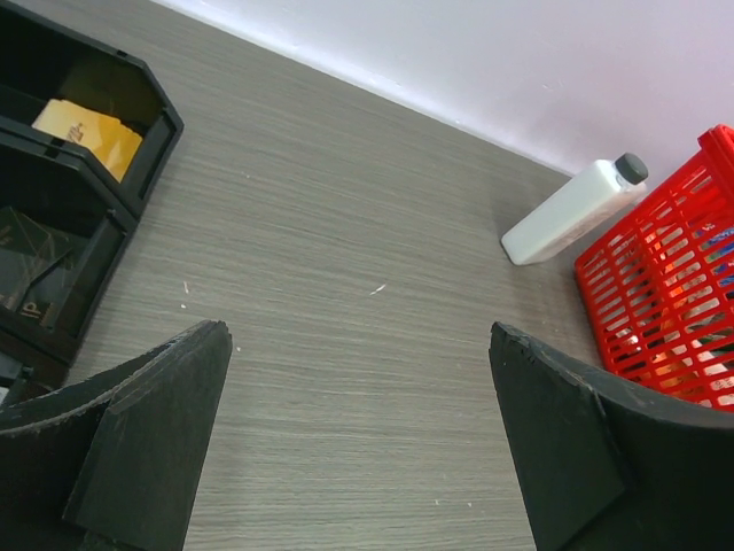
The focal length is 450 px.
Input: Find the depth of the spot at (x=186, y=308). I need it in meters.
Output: approximately 0.36 m
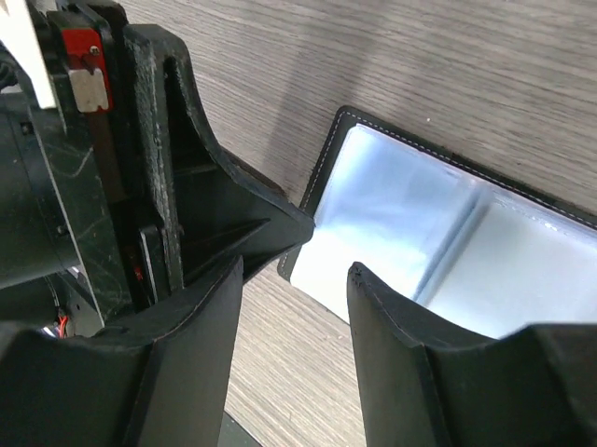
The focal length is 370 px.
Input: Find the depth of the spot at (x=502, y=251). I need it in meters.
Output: approximately 0.15 m
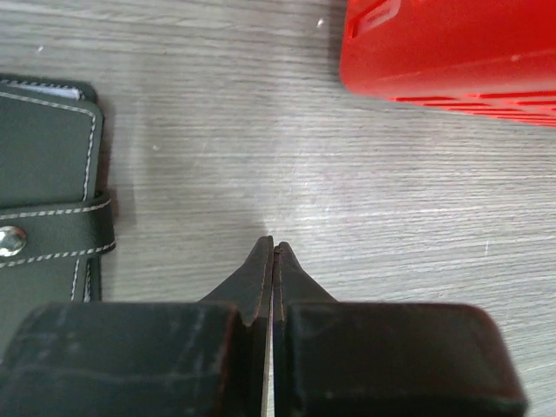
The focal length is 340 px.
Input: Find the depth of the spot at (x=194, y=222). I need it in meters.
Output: approximately 0.15 m
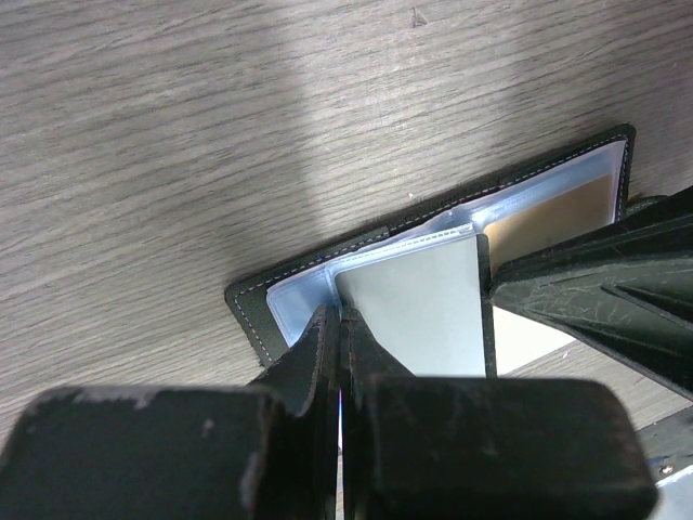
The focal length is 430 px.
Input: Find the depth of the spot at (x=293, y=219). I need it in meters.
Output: approximately 0.13 m
